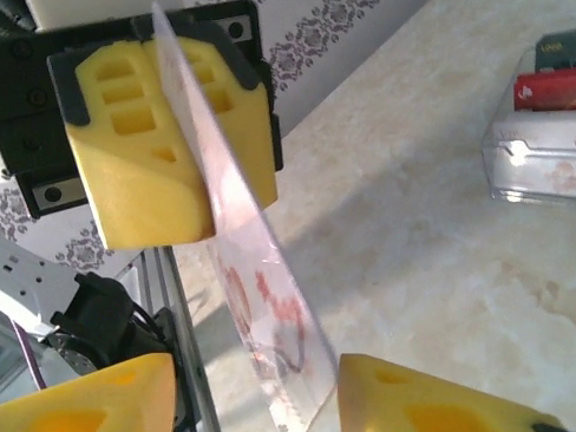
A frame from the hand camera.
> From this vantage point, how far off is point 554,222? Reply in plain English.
The camera sees point 554,222 at a depth of 35.9 centimeters.
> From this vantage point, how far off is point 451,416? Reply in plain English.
The camera sees point 451,416 at a depth of 7.4 centimeters.
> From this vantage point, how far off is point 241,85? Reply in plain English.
The camera sees point 241,85 at a depth of 12.3 centimeters.
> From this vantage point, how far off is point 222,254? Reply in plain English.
The camera sees point 222,254 at a depth of 10.5 centimeters.
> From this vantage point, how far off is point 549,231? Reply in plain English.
The camera sees point 549,231 at a depth of 35.7 centimeters.
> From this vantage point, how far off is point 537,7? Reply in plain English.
The camera sees point 537,7 at a depth of 55.2 centimeters.
